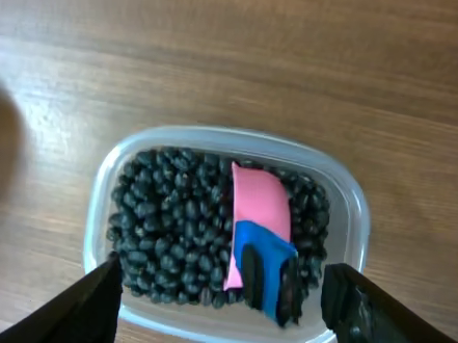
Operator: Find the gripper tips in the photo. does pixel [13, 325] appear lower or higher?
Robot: Pixel [13, 325] is lower in the photo.
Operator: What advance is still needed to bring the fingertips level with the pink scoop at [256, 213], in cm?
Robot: 8.6 centimetres more.
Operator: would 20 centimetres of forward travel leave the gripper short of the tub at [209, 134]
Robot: no
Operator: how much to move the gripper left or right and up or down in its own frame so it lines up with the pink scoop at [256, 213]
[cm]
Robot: It's 1.6 centimetres right and 3.7 centimetres down in the gripper's frame.
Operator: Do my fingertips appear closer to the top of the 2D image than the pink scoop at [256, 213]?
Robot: No.
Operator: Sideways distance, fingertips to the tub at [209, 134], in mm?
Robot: Roughly 11 millimetres left for the tub at [209, 134].
